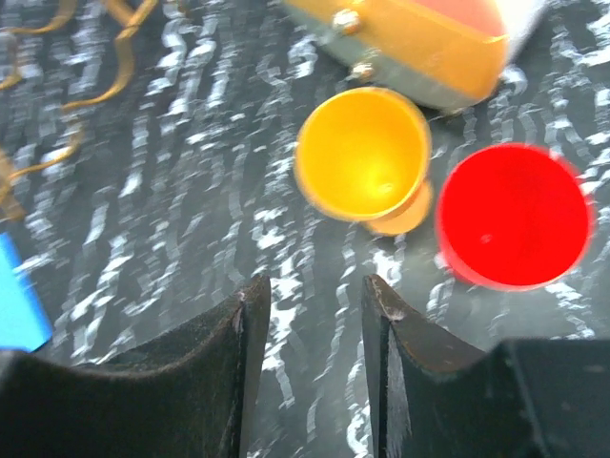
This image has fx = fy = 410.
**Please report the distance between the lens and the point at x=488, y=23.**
22.2 cm

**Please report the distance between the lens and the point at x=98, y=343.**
49.9 cm

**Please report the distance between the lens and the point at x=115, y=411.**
5.0 cm

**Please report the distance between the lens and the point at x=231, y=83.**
48.4 cm

